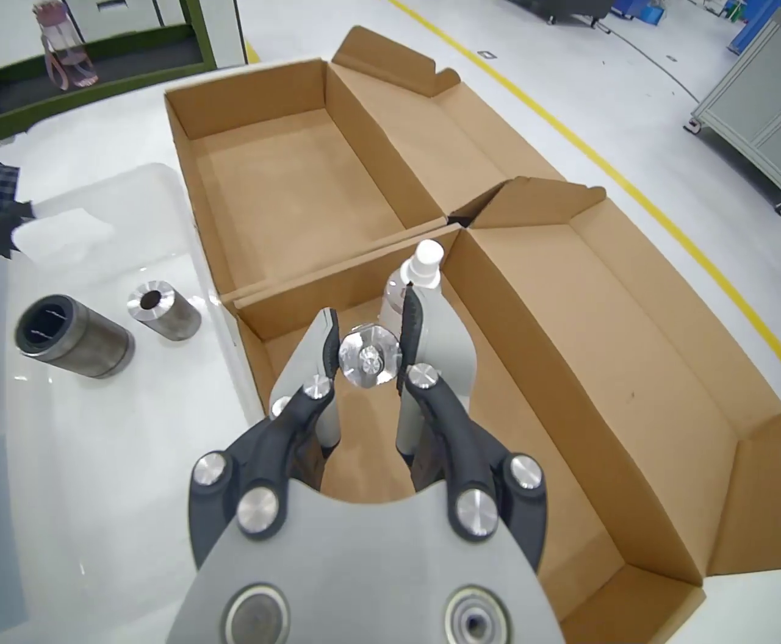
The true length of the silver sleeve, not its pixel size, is 2.4 in.
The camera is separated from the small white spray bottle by 6.5 in.
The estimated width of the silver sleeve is 1.5 in.
